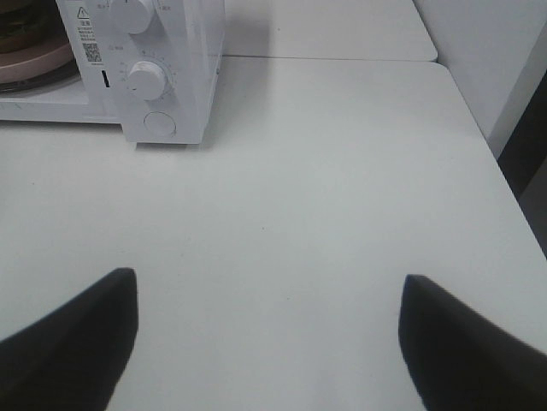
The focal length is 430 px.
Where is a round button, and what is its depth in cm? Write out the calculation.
Location: (160, 124)
Endpoints: (144, 124), (175, 124)
Span in the image = 175 - 144 = 31 px
Real span ~ 3.6 cm
Distance from the camera = focal length * real span / span in the image = 430 * 3.6 / 31 = 49.9 cm
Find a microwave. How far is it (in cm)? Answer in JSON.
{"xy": [130, 63], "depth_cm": 44.5}
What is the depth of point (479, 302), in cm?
39.3
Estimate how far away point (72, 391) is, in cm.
8.1
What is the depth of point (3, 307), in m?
0.380
